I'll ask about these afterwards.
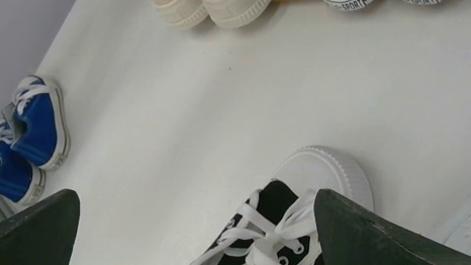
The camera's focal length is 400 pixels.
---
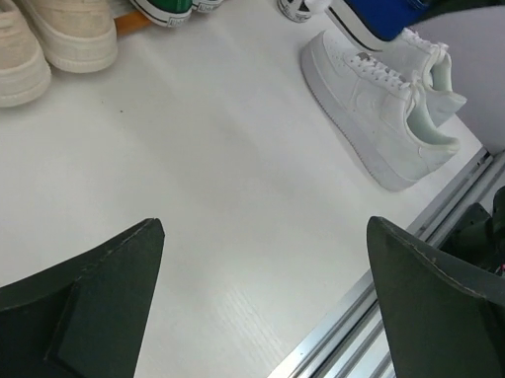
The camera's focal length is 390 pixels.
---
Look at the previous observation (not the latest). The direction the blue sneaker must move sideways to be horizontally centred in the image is right.
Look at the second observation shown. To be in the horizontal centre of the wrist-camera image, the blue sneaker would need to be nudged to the left.
